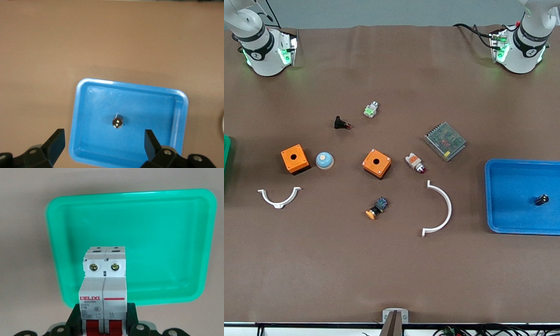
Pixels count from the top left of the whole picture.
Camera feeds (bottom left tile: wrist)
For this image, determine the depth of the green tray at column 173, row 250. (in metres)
~0.413 metres.

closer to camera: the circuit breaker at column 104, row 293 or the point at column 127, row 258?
The circuit breaker at column 104, row 293.

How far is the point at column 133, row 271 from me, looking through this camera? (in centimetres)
~43.4 centimetres.

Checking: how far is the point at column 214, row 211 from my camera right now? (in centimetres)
~35.1 centimetres.

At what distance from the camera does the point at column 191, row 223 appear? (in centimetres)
~38.8 centimetres.

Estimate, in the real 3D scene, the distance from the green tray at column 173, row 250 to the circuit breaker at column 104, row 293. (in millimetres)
~315 millimetres.

